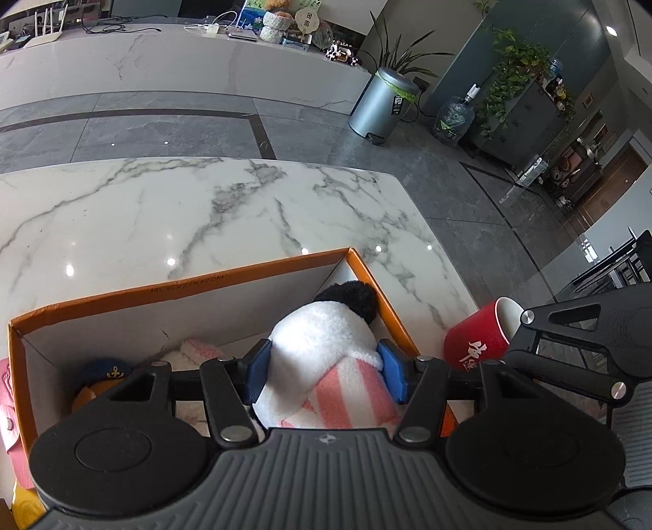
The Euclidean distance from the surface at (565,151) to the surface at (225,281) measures 505.5cm.
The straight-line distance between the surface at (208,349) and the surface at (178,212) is 18.3cm.
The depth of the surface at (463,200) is 165.8cm.
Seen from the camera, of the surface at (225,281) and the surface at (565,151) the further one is the surface at (565,151).
